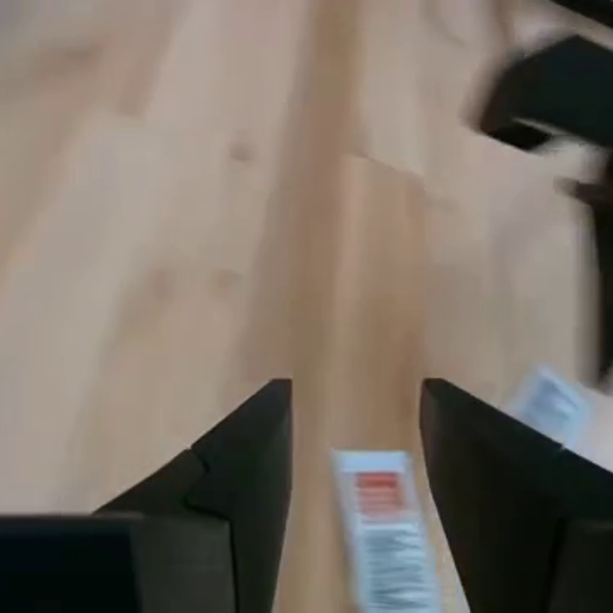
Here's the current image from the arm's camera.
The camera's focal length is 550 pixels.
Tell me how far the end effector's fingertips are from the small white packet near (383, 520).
I'd put it at 11 cm.
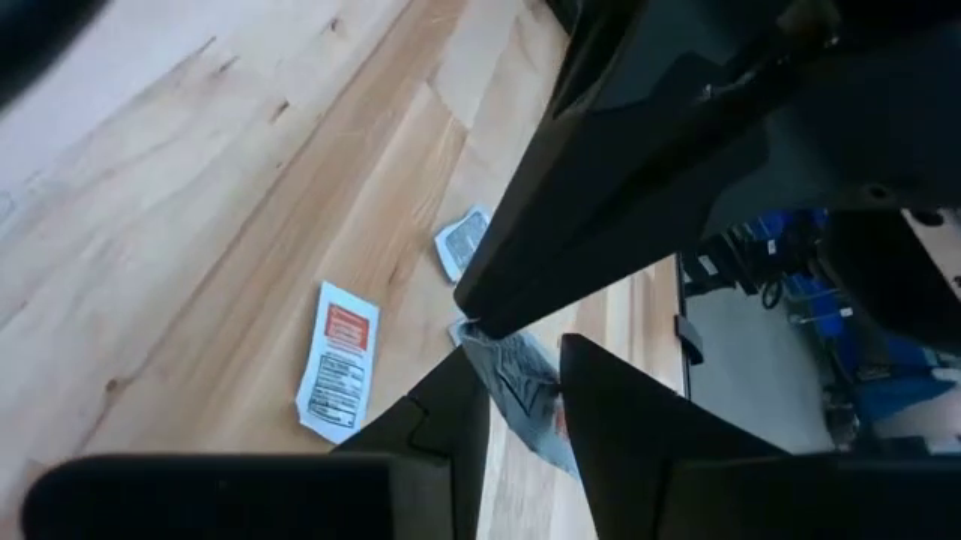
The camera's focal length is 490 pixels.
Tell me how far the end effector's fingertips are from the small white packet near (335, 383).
I'd put it at 11 cm.
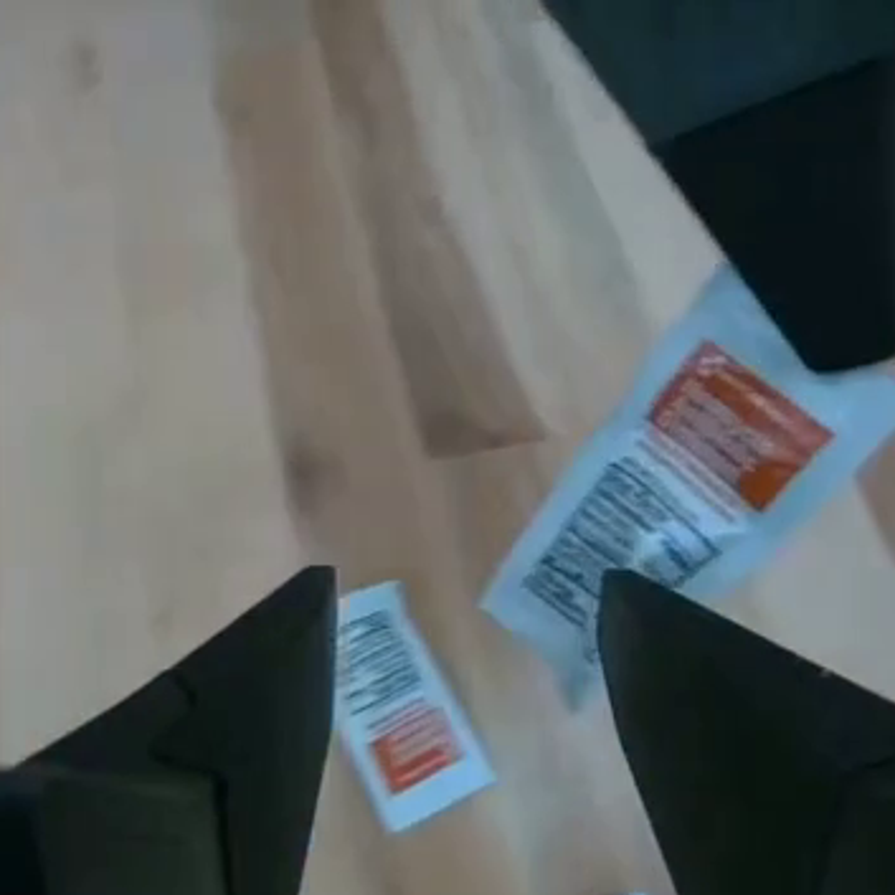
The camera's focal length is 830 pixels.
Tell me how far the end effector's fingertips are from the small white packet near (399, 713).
I'd put it at 13 cm.
